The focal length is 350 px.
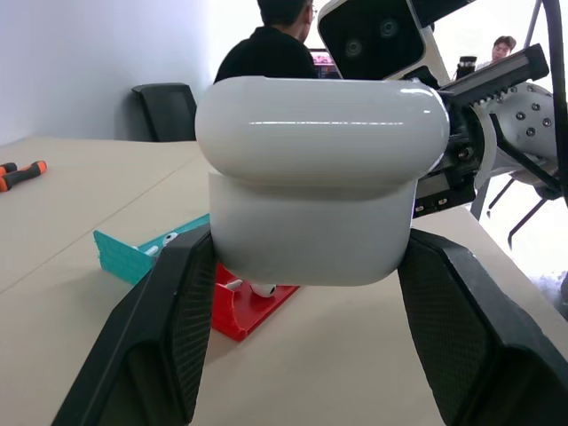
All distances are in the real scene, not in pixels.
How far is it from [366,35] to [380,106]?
11.0 cm

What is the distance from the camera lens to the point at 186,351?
67 mm

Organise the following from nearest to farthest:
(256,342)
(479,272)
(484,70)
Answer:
(479,272), (484,70), (256,342)

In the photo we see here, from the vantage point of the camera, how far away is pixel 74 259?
1.076 feet

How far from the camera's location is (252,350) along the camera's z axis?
0.725ft

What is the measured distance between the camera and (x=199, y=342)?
7.4cm

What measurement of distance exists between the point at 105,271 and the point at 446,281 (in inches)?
12.14

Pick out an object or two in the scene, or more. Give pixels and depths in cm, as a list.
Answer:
- case (321, 177): 7.4 cm

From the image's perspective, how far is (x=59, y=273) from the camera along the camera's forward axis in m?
0.307

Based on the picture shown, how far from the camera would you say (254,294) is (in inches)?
10.56

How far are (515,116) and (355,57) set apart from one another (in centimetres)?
8.2

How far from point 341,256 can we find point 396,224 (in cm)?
1.5

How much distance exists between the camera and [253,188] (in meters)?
0.080

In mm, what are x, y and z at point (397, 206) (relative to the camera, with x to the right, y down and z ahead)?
(26, -2, 81)

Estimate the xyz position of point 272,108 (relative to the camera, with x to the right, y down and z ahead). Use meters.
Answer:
(-0.002, -0.021, 0.070)

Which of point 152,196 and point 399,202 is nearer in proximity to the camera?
point 399,202

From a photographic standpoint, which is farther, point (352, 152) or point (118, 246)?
point (118, 246)

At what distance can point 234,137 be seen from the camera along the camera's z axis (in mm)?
70
